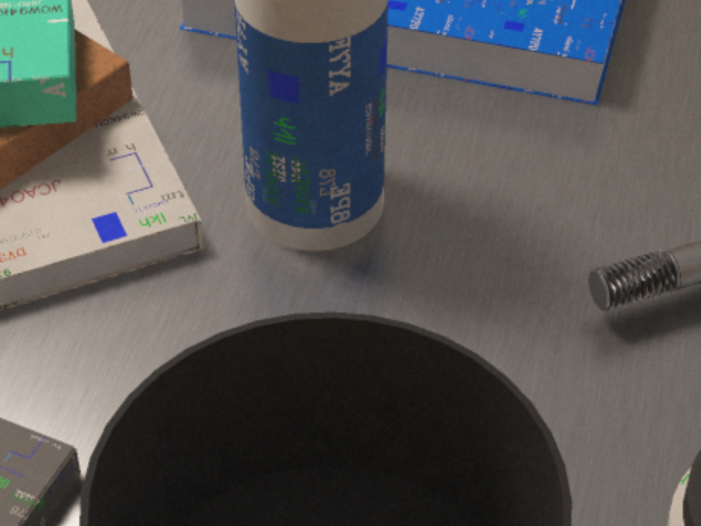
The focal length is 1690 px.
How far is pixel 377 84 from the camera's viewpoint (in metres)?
0.74

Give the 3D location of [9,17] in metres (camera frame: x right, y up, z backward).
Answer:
(-0.161, 0.116, -0.799)

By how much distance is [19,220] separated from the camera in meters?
0.78

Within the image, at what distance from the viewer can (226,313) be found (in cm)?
77.1

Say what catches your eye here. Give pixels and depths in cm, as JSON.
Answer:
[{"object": "bolt", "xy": [688, 266], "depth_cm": 75.5}]

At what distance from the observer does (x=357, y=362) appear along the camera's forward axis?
0.66m

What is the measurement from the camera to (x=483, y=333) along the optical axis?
763 millimetres

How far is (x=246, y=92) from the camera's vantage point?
2.456ft

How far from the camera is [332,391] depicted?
0.67 m

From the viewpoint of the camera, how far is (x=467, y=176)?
833mm
